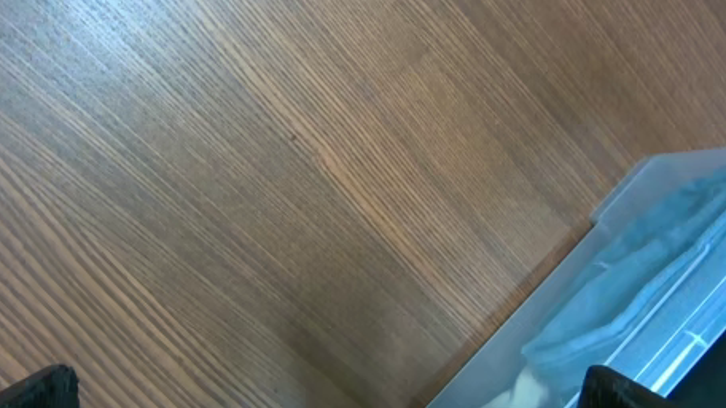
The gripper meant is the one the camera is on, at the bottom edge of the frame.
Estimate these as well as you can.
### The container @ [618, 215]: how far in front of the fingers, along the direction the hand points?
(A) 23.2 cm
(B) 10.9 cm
A

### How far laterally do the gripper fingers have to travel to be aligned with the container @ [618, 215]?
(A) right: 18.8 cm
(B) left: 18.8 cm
A

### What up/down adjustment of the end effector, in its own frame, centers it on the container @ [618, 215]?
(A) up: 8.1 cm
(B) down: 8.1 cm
B

